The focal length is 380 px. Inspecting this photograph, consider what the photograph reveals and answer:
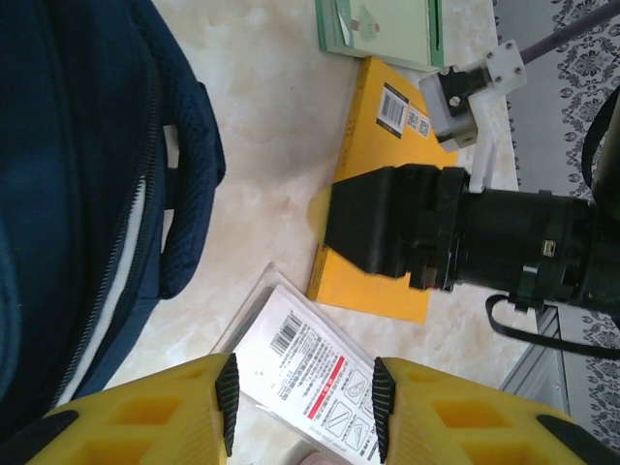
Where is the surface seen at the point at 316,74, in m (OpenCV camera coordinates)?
(0.010, -0.127, 0.298)

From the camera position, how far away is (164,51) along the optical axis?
167mm

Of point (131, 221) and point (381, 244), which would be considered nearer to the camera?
point (131, 221)

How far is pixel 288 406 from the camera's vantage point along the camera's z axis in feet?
0.96

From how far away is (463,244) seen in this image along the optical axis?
0.647 feet

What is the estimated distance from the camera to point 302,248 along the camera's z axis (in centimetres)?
29.7

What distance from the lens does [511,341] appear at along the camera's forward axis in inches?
21.08

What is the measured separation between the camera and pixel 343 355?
325 millimetres

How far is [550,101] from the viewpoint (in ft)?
1.72

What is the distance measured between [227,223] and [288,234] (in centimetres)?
5.1

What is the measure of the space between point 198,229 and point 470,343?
40.1cm

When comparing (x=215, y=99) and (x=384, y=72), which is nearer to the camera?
(x=215, y=99)

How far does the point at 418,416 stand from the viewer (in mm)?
63

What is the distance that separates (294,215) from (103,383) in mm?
165

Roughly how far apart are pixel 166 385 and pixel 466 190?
0.17 meters

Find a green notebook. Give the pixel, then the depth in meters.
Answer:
[383, 29], 0.341 meters

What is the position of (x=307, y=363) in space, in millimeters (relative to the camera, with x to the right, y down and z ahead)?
(3, 102, 304)

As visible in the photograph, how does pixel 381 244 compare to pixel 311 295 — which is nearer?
pixel 381 244
